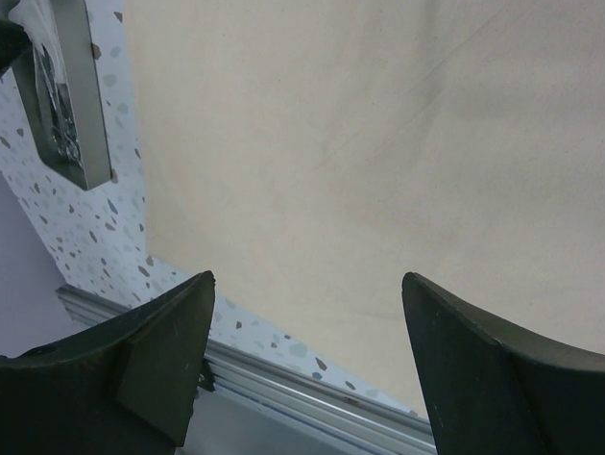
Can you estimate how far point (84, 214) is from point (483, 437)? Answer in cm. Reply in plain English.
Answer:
A straight line from point (483, 437) to point (84, 214) would be 56.4 cm long.
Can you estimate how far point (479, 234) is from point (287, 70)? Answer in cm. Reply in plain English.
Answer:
A straight line from point (287, 70) to point (479, 234) would be 16.7 cm long.
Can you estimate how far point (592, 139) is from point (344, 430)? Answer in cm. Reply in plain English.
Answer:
A straight line from point (344, 430) to point (592, 139) would be 41.7 cm long.
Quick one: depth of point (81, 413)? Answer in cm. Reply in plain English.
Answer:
The z-distance from the camera to point (81, 413) is 6.3 cm.
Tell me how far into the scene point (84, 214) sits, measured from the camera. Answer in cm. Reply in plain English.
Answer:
The estimated depth of point (84, 214) from the camera is 52.3 cm.
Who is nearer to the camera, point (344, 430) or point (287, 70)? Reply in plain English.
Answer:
Between point (344, 430) and point (287, 70), the one closer to the camera is point (287, 70).
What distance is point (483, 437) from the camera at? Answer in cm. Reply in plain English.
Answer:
From the lens, point (483, 437) is about 7.8 cm away.
